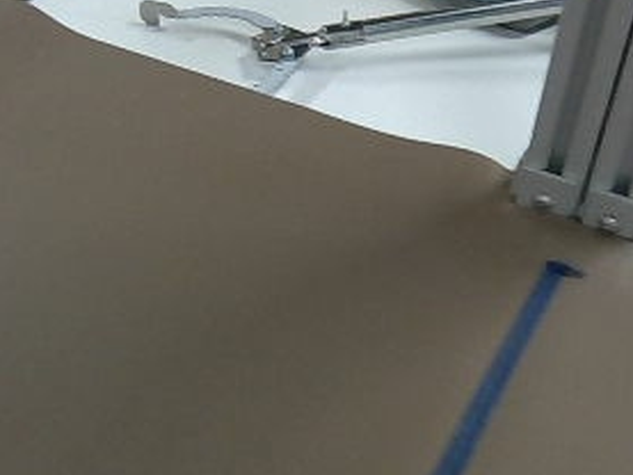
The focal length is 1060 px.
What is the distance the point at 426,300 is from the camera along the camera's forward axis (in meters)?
0.463

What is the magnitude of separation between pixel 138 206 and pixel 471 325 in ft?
0.552

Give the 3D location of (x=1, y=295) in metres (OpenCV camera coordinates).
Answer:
(-0.133, 0.025, 0.451)

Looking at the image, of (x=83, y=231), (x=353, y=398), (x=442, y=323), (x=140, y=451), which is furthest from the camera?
(x=83, y=231)

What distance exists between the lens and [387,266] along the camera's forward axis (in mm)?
479

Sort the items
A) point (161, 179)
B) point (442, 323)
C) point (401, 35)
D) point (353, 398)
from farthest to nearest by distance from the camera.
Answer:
point (401, 35) → point (161, 179) → point (442, 323) → point (353, 398)

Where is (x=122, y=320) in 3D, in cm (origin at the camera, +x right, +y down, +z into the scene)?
(-8.1, 3.5, 44.3)

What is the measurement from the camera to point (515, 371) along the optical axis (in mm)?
433

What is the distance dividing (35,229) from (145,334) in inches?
3.41

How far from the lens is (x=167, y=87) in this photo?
23.08 inches

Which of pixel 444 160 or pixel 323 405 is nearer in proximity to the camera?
pixel 323 405

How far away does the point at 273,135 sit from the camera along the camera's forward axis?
1.825 feet

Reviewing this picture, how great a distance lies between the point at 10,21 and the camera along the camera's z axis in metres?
0.627

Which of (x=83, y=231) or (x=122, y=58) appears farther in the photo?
(x=122, y=58)

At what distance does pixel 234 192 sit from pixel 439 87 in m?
0.322

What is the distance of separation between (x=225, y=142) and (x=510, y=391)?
209 millimetres

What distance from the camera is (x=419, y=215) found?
50.7cm

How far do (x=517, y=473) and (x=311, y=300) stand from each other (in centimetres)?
11.9

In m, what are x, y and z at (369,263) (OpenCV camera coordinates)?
(0.024, 0.012, 0.480)

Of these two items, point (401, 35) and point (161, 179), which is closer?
point (161, 179)

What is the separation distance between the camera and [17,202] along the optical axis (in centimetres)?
50.0

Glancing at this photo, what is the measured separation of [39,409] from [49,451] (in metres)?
0.020

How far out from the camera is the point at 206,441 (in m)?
0.396
